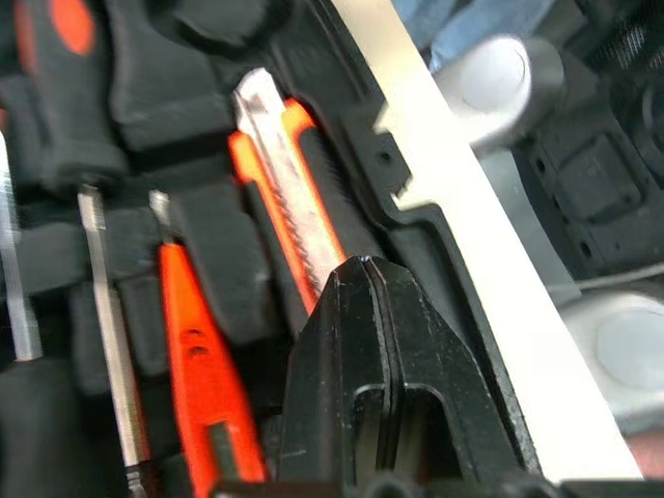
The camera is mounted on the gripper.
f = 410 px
**Would you say pixel column 115, row 444 lies more than 6 cm from where the camera is?**
yep

**What's the camera depth reading for pixel column 454, row 103? Answer in centimeters. Number only.**
33.6

**Depth to pixel column 156, row 126, please. Answer in centimeters. Number only.**
12.9

**Of the two, pixel column 404, row 322 and pixel column 206, row 426, which one is farther back?**
pixel column 206, row 426

**Tell me the distance between the camera and pixel column 527, row 349. Answer in centimeters. Number only.**
13.5

**From this vantage point, how far off is pixel column 61, row 177? Answer in centimeters. Number only.**
11.7

